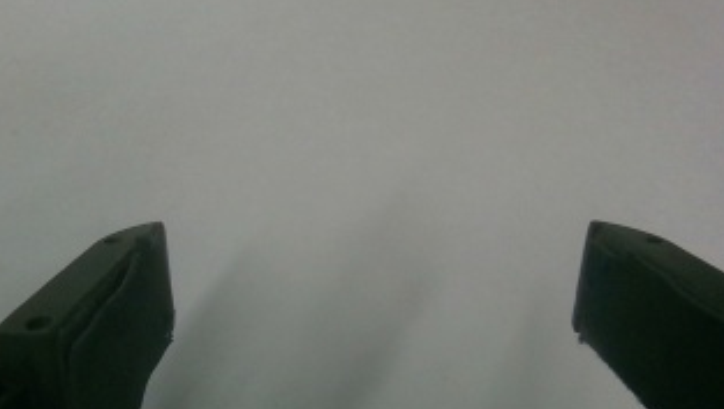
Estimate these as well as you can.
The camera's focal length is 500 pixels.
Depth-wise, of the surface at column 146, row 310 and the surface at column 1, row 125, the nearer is the surface at column 146, row 310.
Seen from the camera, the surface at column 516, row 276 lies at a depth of 15 centimetres.
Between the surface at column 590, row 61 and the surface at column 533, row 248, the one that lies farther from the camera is the surface at column 590, row 61.
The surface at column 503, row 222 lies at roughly 16 centimetres from the camera.
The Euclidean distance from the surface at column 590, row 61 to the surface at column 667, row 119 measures 4 centimetres.
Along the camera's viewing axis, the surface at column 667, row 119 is 20 centimetres out.
